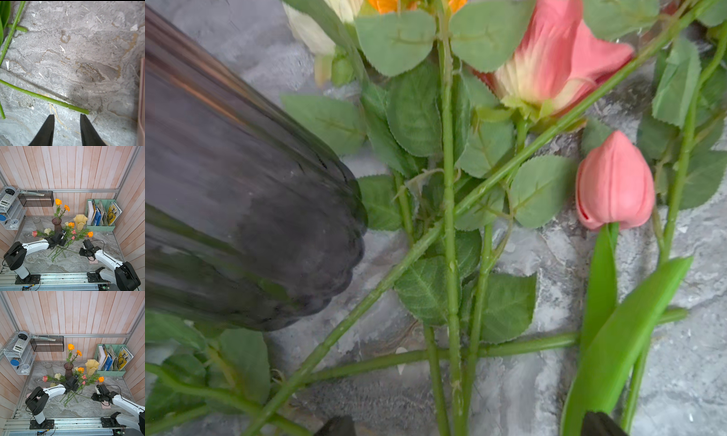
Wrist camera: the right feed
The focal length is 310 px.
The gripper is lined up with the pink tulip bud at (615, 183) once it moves 0.068 m to the right and 0.051 m up.
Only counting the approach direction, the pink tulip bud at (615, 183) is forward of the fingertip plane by 0.076 m.
